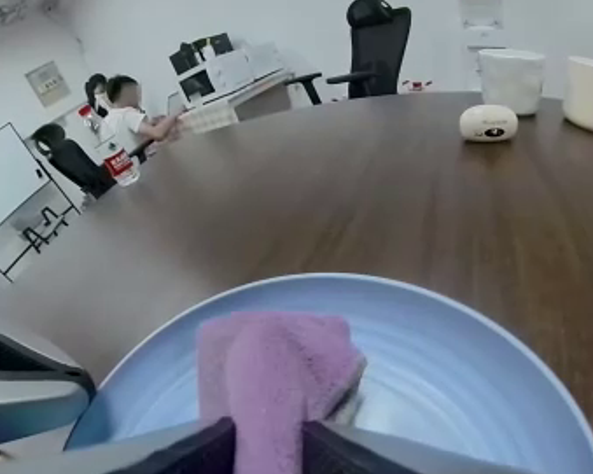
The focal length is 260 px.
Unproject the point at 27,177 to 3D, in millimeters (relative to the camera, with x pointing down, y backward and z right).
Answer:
(-921, -2355, -3262)

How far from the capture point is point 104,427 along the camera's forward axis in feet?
0.35

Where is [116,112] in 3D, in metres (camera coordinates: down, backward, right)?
(-0.961, -1.635, -1.261)

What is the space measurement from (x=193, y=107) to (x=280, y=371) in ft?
7.31

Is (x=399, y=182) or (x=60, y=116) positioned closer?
(x=399, y=182)

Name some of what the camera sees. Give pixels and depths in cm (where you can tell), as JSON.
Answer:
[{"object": "plate", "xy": [495, 375], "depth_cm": 9.3}, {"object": "cup", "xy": [511, 79]}, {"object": "desk", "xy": [399, 198], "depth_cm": 24.9}, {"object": "cloth", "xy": [273, 375], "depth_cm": 9.8}]

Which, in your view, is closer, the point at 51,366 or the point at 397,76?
the point at 51,366

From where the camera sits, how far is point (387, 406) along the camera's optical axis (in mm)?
110

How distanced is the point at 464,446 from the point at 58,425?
0.686 ft

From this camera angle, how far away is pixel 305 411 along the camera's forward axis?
0.306 feet

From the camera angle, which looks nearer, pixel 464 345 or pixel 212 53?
pixel 464 345

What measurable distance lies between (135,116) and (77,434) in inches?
82.75

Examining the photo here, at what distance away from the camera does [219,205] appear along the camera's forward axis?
34.2 cm

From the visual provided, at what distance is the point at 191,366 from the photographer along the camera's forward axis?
0.14 metres

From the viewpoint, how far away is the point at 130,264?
0.29 meters

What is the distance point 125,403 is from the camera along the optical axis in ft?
0.40

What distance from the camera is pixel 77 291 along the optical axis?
288 millimetres

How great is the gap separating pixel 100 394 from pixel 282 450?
0.12m
